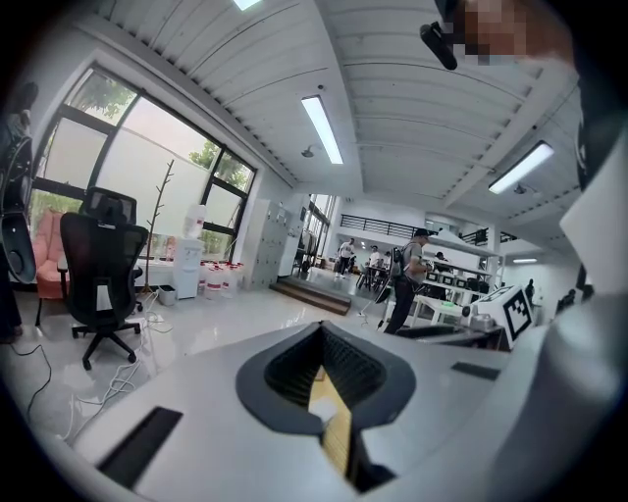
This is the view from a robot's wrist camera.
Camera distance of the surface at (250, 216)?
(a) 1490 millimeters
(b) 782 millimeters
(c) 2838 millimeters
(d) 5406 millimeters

c

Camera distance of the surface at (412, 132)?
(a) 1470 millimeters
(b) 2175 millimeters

a

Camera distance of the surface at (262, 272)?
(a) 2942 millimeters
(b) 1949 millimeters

a

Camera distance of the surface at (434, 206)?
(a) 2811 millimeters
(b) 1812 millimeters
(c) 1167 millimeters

a

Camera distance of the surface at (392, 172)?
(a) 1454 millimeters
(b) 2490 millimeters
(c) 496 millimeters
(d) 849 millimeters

b

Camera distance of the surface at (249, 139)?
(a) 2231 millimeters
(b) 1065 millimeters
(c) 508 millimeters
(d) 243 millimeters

a

